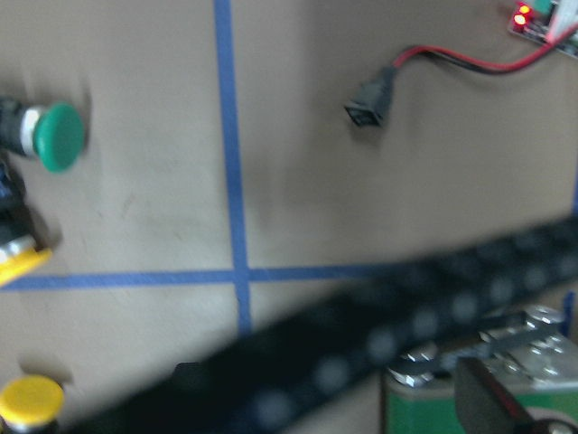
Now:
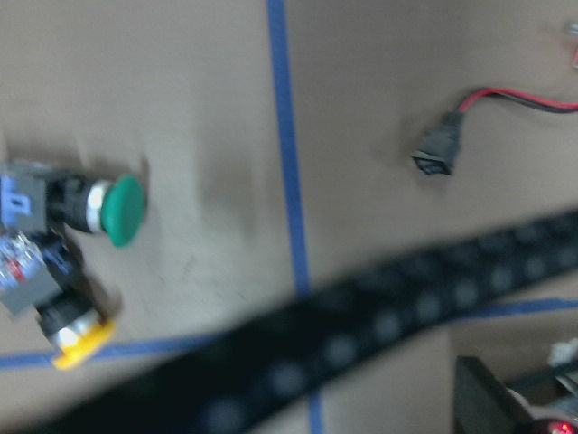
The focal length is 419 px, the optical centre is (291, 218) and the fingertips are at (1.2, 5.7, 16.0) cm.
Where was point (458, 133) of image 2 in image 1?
[390, 87]
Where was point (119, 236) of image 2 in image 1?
[52, 160]
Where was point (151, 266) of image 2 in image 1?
[90, 200]
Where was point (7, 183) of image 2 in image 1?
out of view
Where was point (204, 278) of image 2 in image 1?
[142, 216]
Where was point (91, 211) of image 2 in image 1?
[25, 134]
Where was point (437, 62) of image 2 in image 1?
[374, 18]
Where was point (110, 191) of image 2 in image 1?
[43, 115]
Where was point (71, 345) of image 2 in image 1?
[2, 263]
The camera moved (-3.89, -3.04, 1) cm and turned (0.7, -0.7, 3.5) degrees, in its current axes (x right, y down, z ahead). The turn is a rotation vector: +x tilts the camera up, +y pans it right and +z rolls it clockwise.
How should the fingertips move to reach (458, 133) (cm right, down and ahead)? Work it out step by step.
In image 1: (390, 87)
Lens distortion: small
With the camera's turn undone = (390, 87) rotated by (-0.7, 0.7, -3.5) degrees = (387, 86)
Parallax in x = 387 - 458 = -71 px
Pixels from centre = 387 - 291 = 96 px
Depth = (focal length * move right - pixels from centre * move ahead) / parallax = (419 * (-3.89) - 96 * 1) / (-71) = (-1629.91 - 96) / (-71) = -1725.91 / (-71) = 24.3 cm
Right of the camera = (x - centre x) * depth / focal length = (458 - 291) * 24.3 / 419 = 9.7 cm
Down from the camera = (y - centre y) * depth / focal length = (133 - 218) * 24.3 / 419 = -4.9 cm
Offset = (right, down, depth) - fingertips = (9.7, -4.9, 24.3) - (1.2, 5.7, 16.0) = (8.5, -10.6, 8.3) cm
Between the fingers? no
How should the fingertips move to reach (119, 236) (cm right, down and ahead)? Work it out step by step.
In image 1: (52, 160)
Lens distortion: small
With the camera's turn undone = (52, 160) rotated by (-0.7, 0.7, -3.5) degrees = (56, 180)
Parallax in x = 56 - 119 = -63 px
Pixels from centre = 56 - 291 = -235 px
Depth = (focal length * move right - pixels from centre * move ahead) / parallax = (419 * (-3.89) - (-235) * 1) / (-63) = (-1629.91 - (-235)) / (-63) = -1394.91 / (-63) = 22.1 cm
Right of the camera = (x - centre x) * depth / focal length = (119 - 291) * 22.1 / 419 = -9.1 cm
Down from the camera = (y - centre y) * depth / focal length = (236 - 218) * 22.1 / 419 = 0.9 cm
Offset = (right, down, depth) - fingertips = (-9.1, 0.9, 22.1) - (1.2, 5.7, 16.0) = (-10.3, -4.8, 6.1) cm
Between the fingers? no
